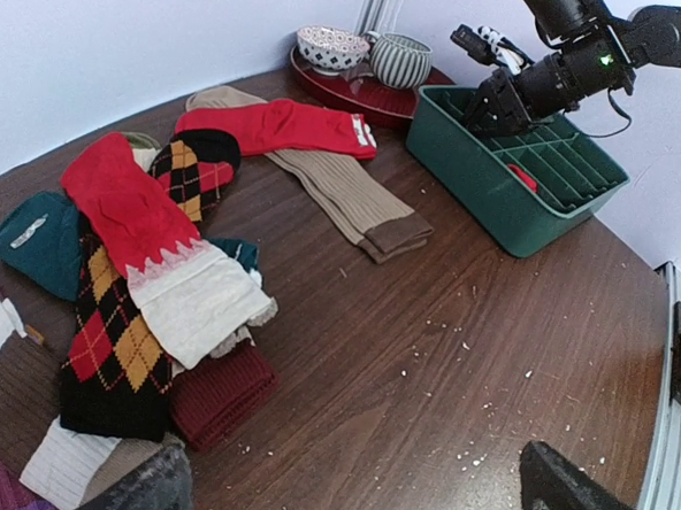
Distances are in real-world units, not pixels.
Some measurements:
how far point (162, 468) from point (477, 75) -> 29.0 in.
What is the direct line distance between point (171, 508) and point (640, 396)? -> 17.9 in.
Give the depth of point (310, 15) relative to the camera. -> 22.1 in.
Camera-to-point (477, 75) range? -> 24.9 in.
